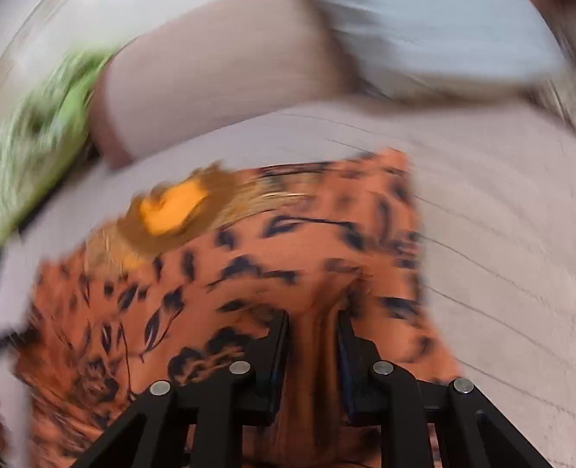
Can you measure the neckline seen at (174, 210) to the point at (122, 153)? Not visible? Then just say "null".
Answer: about 30.0 centimeters
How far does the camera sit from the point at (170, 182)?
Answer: about 32.2 centimeters
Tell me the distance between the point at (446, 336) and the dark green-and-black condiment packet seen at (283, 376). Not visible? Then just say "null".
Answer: null
